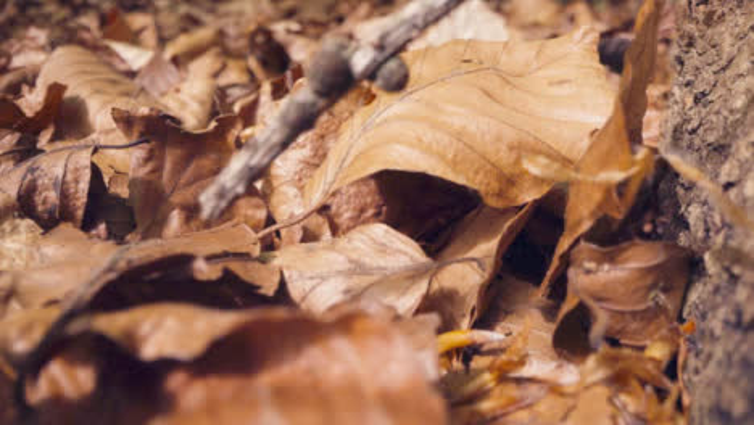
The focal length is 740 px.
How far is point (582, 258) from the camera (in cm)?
14.8
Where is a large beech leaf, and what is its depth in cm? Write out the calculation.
Pixel: (479, 116)
Edge pixels: (308, 184), (604, 81)
Apparent size = √((604 - 308)² + (184 - 81)²) = 313 px
Actual size ≈ 7.5 cm
Depth = focal length × actual size / apparent size = 740 × 7.5 / 313 = 17.7 cm
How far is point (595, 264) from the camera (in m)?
0.147
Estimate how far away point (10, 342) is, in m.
0.124
